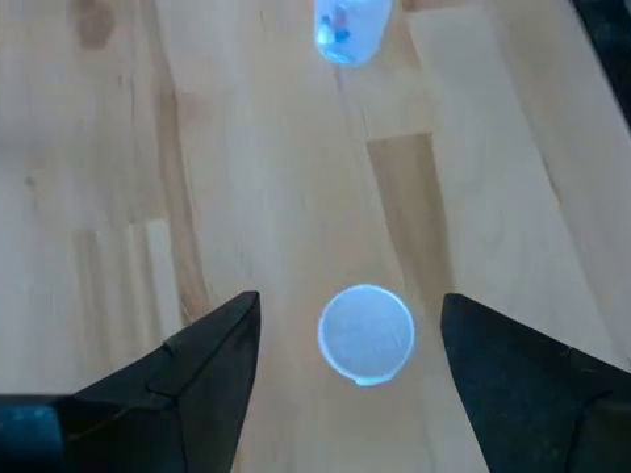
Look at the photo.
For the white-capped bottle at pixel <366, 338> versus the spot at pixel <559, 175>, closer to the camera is the white-capped bottle at pixel <366, 338>.
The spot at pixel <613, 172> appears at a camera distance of 20.2 centimeters.
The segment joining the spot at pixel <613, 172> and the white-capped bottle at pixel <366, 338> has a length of 16.7 centimeters.
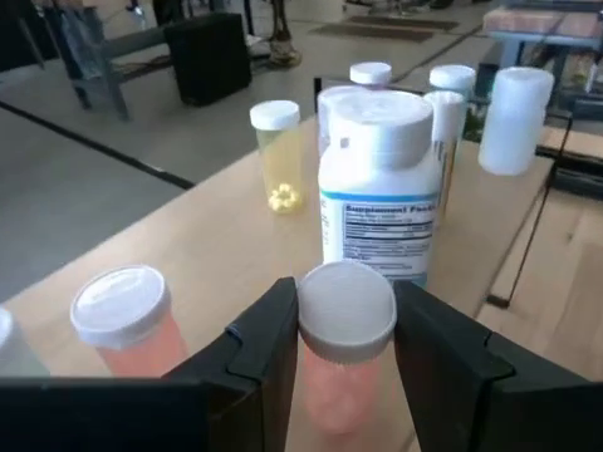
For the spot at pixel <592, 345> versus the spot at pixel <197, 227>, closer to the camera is the spot at pixel <197, 227>.
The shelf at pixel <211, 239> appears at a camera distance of 22.8 centimeters.
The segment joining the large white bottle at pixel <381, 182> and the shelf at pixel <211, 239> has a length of 11.1 centimeters.
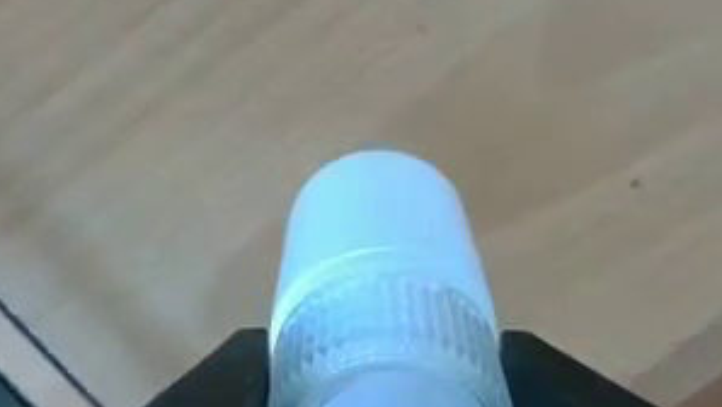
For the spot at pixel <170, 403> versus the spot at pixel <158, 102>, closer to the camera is the spot at pixel <170, 403>.
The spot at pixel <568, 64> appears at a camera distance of 16.0 centimeters.
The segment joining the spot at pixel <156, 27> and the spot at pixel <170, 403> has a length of 9.7 centimeters.
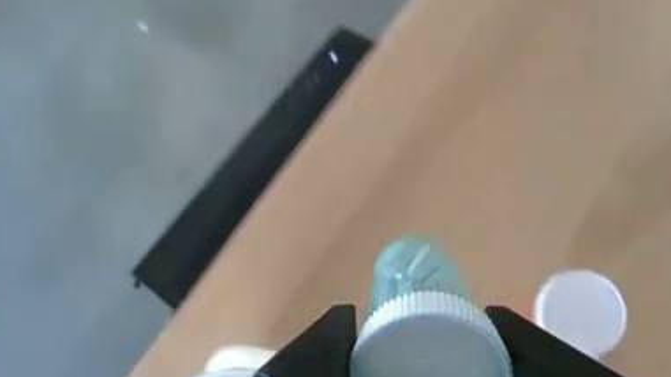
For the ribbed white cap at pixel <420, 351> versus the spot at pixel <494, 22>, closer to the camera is the ribbed white cap at pixel <420, 351>.
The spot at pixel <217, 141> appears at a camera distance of 134.9 centimeters.
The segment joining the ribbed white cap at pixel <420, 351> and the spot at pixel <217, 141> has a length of 130.3 centimeters.
